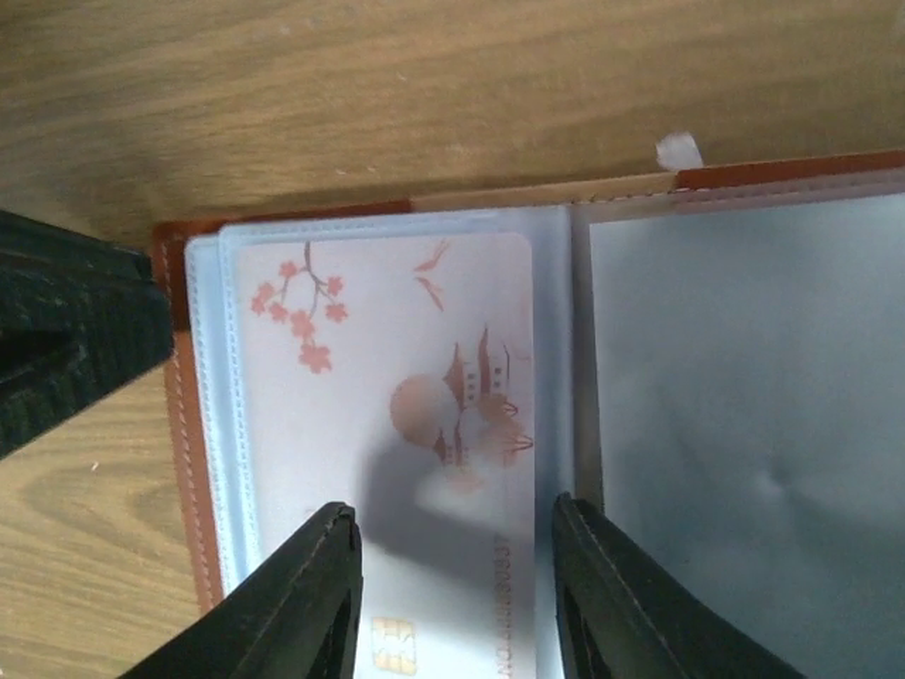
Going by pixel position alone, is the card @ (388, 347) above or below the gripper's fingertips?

In the frame, the card @ (388, 347) is above the gripper's fingertips.

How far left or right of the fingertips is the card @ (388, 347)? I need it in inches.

Should be 0.5 in left.

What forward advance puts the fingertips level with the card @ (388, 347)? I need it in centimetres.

Close to 1.2 cm.

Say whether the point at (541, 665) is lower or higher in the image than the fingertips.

The point at (541, 665) is lower in the image.

